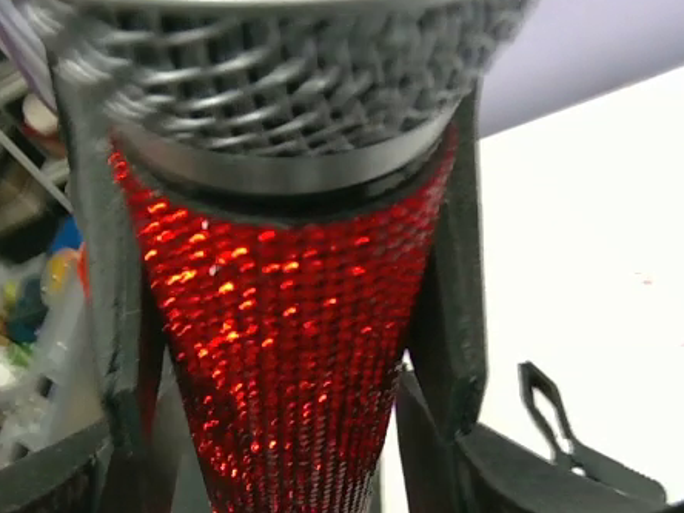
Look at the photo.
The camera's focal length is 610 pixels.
Depth-wise, which is further back, the spot at pixel 19,236 or the spot at pixel 26,336? the spot at pixel 19,236
the depth at the spot at pixel 681,30? Roughly is fine. 804 mm
Length of the straight line joining the spot at pixel 0,197 and the spot at pixel 19,236? Roughly is fine. 191 mm
What's the as-the-crow-flies distance from the spot at pixel 26,336 to the spot at pixel 211,221? Roughly is fine. 2072 mm
Need to know if the spot at pixel 0,197 is further from the camera than the spot at pixel 211,221. yes
How far away does the spot at pixel 108,461 sit from the point where this was shot? Roughly is fine. 91 mm
What's the camera depth reading for the spot at pixel 623,244? Roughly is fine. 643 mm
